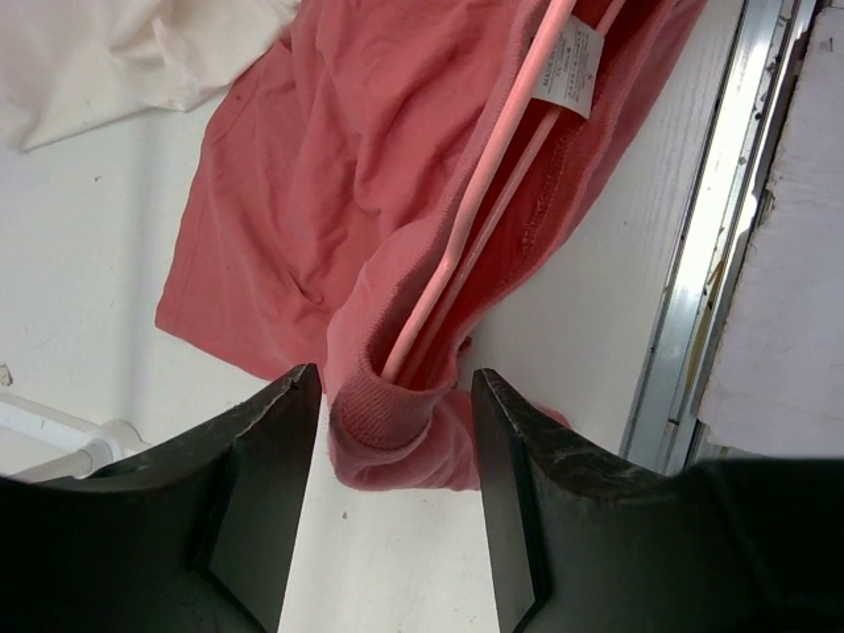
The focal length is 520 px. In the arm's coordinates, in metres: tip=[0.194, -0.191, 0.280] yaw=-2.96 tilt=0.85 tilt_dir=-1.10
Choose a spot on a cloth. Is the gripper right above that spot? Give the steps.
Cloth: at (330, 172)
Going straight down, the gripper lands at: (393, 379)
Offset right in the image ≈ -0.140 m
Offset up in the image ≈ 0.112 m
Image right, in the arm's axes = (cos(yaw), sin(yaw)) = (cos(-2.96), sin(-2.96)) = (-0.984, -0.181)
Image up, in the arm's axes = (-sin(yaw), cos(yaw)) = (0.181, -0.984)
Move = offset right × image right + offset up × image up = -0.140 × (-0.984, -0.181) + 0.112 × (0.181, -0.984) = (0.158, -0.085) m
Target = tip + move = (0.194, -0.191) + (0.158, -0.085) = (0.352, -0.276) m
Distance to move = √(0.158² + (-0.085)²) = 0.179 m
Lined up (within 0.02 m)? 0.179 ≥ 0.02, so no
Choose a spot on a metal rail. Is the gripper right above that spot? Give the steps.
Metal rail: at (699, 264)
Going straight down, the gripper lands at: (393, 379)
Offset right in the image ≈ 0.129 m
Offset up in the image ≈ 0.039 m
Image right, in the arm's axes = (cos(yaw), sin(yaw)) = (cos(-2.96), sin(-2.96)) = (-0.984, -0.181)
Image up, in the arm's axes = (-sin(yaw), cos(yaw)) = (0.181, -0.984)
Move = offset right × image right + offset up × image up = 0.129 × (-0.984, -0.181) + 0.039 × (0.181, -0.984) = (-0.120, -0.062) m
Target = tip + move = (0.194, -0.191) + (-0.120, -0.062) = (0.074, -0.253) m
Distance to move = √((-0.120)² + (-0.062)²) = 0.135 m
Lined up (within 0.02 m)? 0.135 ≥ 0.02, so no
